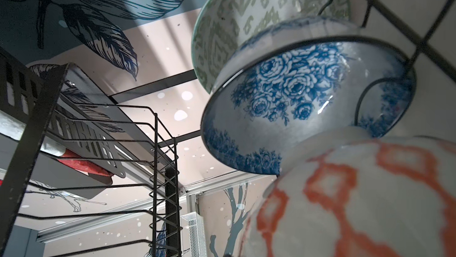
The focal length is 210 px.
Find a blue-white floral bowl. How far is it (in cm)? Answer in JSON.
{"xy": [294, 86], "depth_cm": 16.1}
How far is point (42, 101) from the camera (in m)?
0.161
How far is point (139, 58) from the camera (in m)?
0.356
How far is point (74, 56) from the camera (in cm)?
33.2
